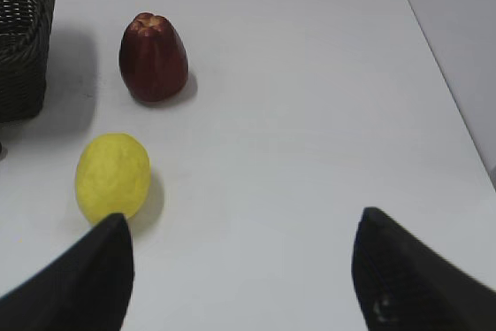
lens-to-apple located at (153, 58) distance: 0.419 m
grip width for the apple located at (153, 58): 0.067 m
